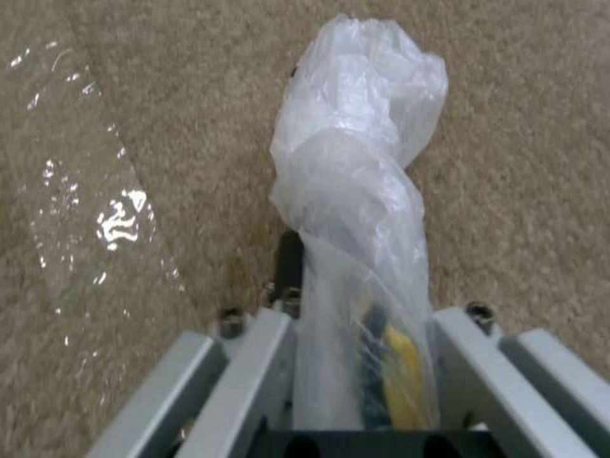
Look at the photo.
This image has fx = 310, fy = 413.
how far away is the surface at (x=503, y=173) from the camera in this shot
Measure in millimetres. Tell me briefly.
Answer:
The camera is 142 millimeters from the surface at (x=503, y=173).
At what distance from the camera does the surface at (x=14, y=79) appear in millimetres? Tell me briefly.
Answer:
Maybe 147 millimeters.
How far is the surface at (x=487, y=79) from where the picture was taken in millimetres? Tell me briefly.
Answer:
Roughly 159 millimeters from the viewpoint.
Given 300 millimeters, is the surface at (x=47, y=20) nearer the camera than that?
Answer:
yep
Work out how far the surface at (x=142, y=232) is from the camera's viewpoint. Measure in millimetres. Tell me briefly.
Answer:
Around 126 millimeters.
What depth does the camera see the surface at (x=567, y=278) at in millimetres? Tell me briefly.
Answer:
Around 127 millimeters.
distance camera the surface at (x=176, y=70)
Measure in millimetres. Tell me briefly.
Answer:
It's about 153 millimeters away.
